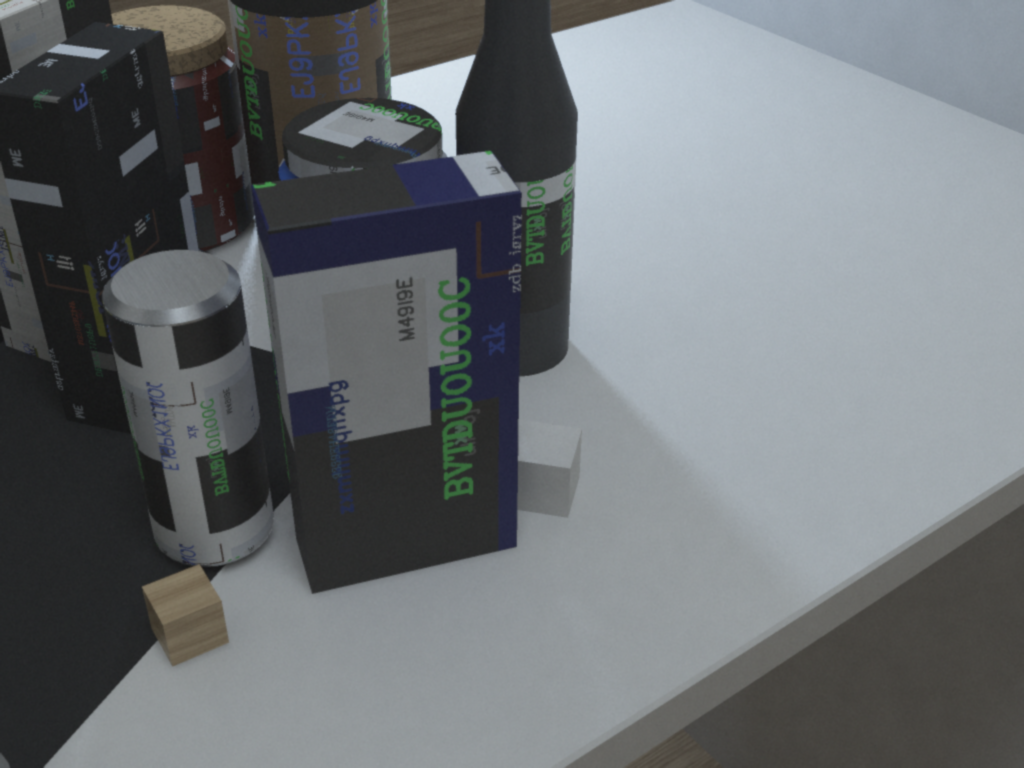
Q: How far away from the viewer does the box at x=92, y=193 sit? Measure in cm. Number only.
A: 55.7
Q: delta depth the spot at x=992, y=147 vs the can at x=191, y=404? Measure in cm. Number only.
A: 40.7
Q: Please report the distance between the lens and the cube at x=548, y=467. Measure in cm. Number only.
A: 56.6
